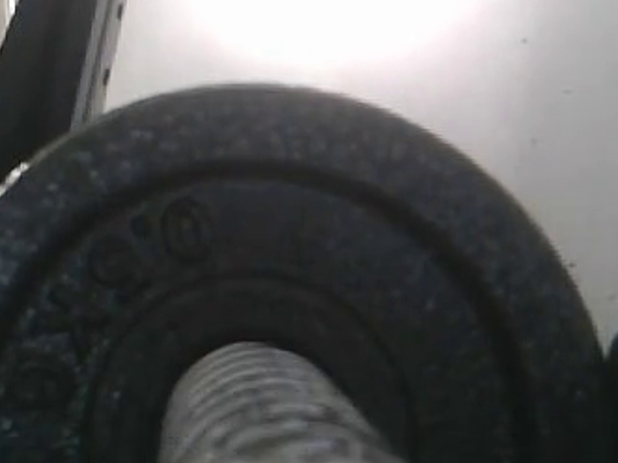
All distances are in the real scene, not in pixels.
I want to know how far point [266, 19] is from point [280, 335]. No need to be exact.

about 10 inches

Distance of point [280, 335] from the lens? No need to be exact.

about 4 inches

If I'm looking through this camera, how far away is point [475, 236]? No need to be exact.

about 4 inches

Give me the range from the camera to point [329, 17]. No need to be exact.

about 12 inches

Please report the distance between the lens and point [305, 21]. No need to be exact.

about 12 inches

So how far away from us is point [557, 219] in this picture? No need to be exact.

about 8 inches

